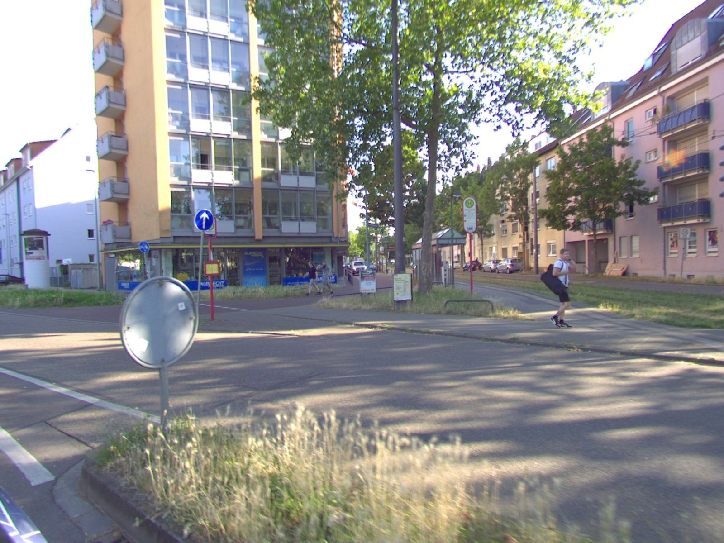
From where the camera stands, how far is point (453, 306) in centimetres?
1416

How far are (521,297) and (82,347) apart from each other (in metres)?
13.2

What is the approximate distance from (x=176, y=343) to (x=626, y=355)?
8.31 m

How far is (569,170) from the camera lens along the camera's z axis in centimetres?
3439

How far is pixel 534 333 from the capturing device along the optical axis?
30.1 ft

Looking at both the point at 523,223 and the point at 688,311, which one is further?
the point at 523,223

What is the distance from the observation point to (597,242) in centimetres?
3901

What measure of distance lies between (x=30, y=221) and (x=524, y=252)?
5246 centimetres

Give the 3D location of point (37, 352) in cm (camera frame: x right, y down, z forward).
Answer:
(-612, 148, 839)

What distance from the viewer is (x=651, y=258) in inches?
1226

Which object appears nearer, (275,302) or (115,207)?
(275,302)

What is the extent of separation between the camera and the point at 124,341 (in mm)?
9666

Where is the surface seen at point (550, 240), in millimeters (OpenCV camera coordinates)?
(18838, -2971, 45521)

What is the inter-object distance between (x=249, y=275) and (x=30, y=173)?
36.4m

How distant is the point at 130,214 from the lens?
28.3 m

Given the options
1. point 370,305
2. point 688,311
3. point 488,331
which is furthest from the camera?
point 370,305

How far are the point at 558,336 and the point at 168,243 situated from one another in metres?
21.3

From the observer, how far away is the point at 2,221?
2413 inches

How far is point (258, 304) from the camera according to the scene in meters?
18.8

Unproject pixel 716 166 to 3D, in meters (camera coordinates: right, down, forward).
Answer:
(19.78, -5.68, 25.66)

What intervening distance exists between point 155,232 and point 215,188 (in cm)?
427

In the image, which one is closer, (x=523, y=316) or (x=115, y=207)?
(x=523, y=316)

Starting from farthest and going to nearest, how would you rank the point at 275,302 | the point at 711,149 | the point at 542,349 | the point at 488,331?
the point at 711,149 > the point at 275,302 > the point at 488,331 > the point at 542,349
